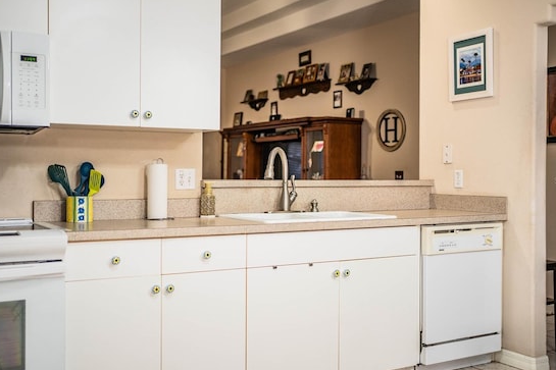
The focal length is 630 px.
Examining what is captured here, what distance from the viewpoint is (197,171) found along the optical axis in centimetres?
317

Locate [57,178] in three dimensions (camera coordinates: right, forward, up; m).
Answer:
(-0.97, 2.75, 0.03)

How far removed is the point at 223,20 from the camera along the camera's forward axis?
24.7 feet

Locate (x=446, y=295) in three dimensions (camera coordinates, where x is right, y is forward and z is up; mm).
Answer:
(877, 3313, -574)

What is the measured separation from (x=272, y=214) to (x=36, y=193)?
1189 millimetres

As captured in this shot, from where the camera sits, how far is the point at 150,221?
9.25 ft

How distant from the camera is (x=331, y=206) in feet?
11.8

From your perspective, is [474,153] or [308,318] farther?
[474,153]

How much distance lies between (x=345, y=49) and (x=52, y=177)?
462 cm

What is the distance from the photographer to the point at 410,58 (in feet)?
19.7

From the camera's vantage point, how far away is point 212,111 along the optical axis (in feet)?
9.53

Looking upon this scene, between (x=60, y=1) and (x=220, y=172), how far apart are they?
20.0 ft

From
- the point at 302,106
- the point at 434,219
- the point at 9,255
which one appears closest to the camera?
the point at 9,255

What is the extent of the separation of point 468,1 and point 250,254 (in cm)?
215

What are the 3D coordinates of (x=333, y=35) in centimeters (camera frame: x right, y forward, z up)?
(61, 695, 165)

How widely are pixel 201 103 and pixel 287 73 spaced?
5.02m

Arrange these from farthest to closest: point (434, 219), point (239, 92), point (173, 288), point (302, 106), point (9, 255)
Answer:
point (239, 92)
point (302, 106)
point (434, 219)
point (173, 288)
point (9, 255)

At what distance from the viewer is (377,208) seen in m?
3.79

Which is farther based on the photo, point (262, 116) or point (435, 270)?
point (262, 116)

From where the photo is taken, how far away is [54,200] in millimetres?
2794

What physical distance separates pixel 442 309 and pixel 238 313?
1.20m

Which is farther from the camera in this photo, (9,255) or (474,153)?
(474,153)

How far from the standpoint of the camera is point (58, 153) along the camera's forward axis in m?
2.82
